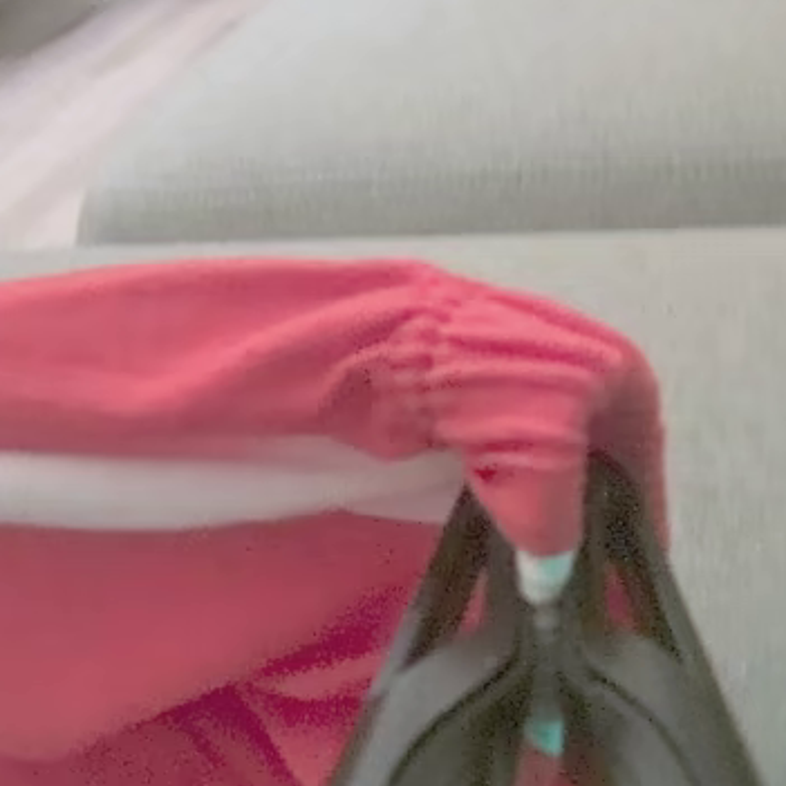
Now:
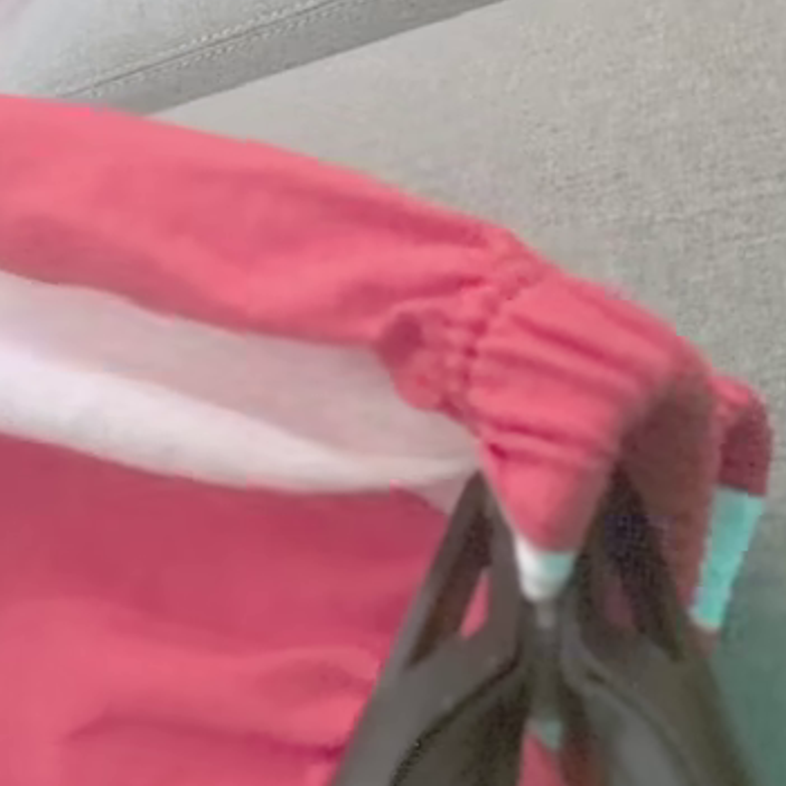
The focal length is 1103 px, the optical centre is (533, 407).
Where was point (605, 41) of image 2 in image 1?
[695, 310]
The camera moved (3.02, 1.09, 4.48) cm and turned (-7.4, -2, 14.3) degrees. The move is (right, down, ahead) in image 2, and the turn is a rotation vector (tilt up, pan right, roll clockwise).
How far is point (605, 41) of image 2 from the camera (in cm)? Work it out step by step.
Same point in image 1: (695, 310)
Lens distortion: small
Without the rotation = (695, 310) rotated by (7.4, 2, -14.3) degrees = (690, 121)
Disparity in x = 690 − 605 = 85 px
Pixels from centre = 690 − 533 = 157 px
Depth = (focal length × move right − pixels from centre × move ahead) ÷ disparity = (1103 × 3.02 − 157 × 4.48) ÷ 85 = (3331.06 − 703.36) ÷ 85 = 2627.7 ÷ 85 = 30.9 cm
